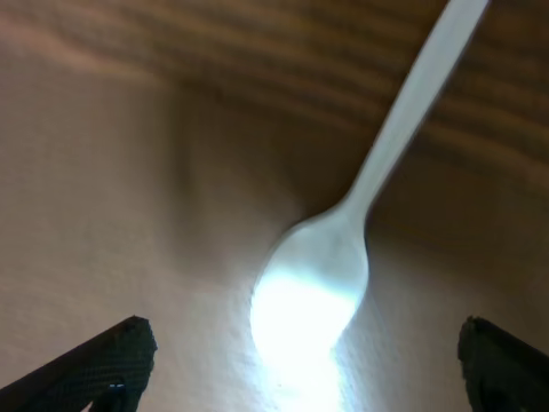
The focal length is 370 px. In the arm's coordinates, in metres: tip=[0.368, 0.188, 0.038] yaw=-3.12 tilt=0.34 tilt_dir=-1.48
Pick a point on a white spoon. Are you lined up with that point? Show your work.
White spoon: pixel (313, 280)
Going straight down, the gripper lands at: (302, 280)
Gap right in the picture ≈ 0.004 m
Gap up in the picture ≈ 0.000 m
Picture right, in the arm's axes = (cos(yaw), sin(yaw)) = (cos(-3.12), sin(-3.12)) = (-1.000, -0.022)
Picture up, in the arm's axes = (-sin(yaw), cos(yaw)) = (0.022, -1.000)
Move = gap right × picture right + gap up × picture up = 0.004 × (-1.000, -0.022) + 0.000 × (0.022, -1.000) = (-0.004, 0.000) m
Target = tip + move = (0.368, 0.188) + (-0.004, 0.000) = (0.364, 0.188) m
Distance to move = √((-0.004)² + 0.000²) = 0.004 m
Lined up (within 0.02 m)? 0.004 < 0.02, so yes
